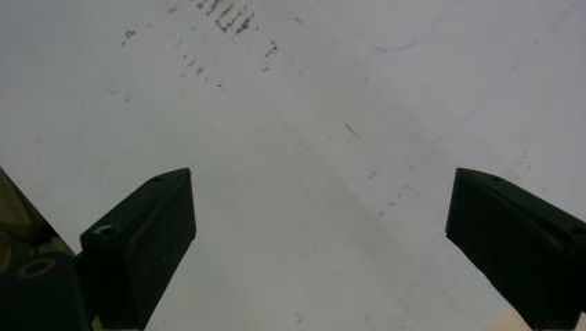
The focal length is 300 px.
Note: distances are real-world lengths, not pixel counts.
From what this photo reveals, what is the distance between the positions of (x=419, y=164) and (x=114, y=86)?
27.0 centimetres

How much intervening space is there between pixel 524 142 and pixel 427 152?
76 mm

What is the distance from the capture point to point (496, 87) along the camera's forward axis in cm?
24.3

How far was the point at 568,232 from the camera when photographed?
0.06 meters

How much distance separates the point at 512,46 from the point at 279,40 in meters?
0.19

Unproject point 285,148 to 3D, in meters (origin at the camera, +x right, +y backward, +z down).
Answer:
(-0.006, -0.249, -0.014)

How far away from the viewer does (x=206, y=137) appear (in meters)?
0.25

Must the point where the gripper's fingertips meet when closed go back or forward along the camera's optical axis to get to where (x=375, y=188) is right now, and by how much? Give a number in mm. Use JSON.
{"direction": "forward", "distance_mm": 129}

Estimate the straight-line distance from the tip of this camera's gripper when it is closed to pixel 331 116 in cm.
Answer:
14.6

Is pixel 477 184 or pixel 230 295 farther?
pixel 230 295

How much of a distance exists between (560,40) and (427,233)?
0.630 ft

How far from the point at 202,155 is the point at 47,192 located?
0.14 metres

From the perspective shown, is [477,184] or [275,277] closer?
[477,184]

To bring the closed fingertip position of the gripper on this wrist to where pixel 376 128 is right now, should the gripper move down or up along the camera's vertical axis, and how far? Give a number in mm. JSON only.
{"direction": "up", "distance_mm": 36}

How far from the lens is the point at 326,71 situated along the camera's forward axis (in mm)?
253

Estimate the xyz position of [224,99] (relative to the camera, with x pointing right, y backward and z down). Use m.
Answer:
(-0.058, -0.256, -0.056)

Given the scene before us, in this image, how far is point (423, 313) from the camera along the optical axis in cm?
23.0

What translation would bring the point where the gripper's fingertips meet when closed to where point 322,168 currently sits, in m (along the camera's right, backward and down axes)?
(0.016, -0.133, -0.003)

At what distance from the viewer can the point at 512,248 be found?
2.78 inches

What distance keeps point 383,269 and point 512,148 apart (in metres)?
0.14

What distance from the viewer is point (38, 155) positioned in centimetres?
26.2

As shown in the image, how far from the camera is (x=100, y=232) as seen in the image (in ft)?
0.21

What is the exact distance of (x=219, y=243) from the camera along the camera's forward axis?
24.5cm

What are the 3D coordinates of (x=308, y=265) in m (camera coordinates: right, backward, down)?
(0.013, -0.239, 0.080)

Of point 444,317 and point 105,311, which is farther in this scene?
point 444,317
